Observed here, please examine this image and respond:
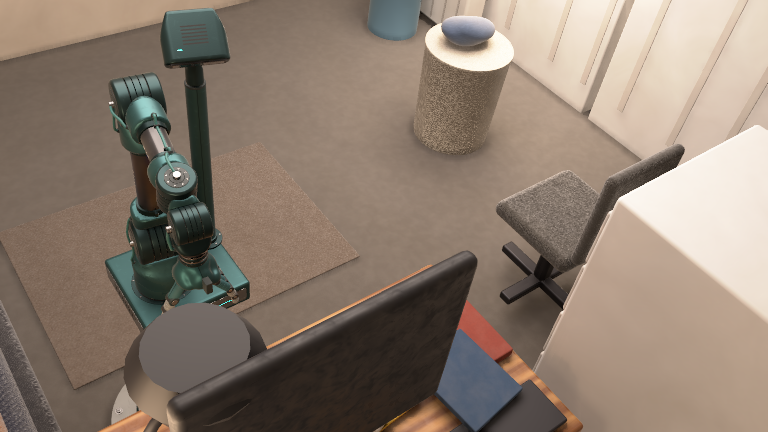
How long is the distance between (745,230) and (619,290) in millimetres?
321

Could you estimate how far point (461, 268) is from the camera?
1.40 meters

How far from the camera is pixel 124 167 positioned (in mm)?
3515

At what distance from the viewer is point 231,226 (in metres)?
3.32

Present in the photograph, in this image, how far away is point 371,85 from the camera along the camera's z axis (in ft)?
13.85

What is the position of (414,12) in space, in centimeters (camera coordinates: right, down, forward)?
(18.8, -125.1, 449.9)

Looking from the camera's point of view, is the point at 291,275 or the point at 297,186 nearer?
the point at 291,275

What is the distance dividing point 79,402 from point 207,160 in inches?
49.00

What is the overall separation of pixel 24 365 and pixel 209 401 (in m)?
1.53

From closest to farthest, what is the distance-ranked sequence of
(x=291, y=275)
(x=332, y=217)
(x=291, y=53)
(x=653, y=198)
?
(x=653, y=198)
(x=291, y=275)
(x=332, y=217)
(x=291, y=53)

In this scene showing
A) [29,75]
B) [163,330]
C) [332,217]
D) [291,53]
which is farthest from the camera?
[291,53]

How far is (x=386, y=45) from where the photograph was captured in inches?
178.56

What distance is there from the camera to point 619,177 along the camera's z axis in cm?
240.9

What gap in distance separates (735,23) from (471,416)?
2.41 metres

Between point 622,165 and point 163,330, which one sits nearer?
point 163,330

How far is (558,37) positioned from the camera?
418.7 centimetres

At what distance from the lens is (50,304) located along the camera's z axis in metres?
2.91

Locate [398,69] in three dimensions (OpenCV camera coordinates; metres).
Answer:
(0.087, -0.874, 4.368)

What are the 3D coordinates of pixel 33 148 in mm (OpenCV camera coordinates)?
(-1691, -326, 3532)

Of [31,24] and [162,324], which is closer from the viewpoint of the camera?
[162,324]

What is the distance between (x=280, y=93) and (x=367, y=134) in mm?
569

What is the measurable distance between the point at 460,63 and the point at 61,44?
7.488 ft

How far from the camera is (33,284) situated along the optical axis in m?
2.97
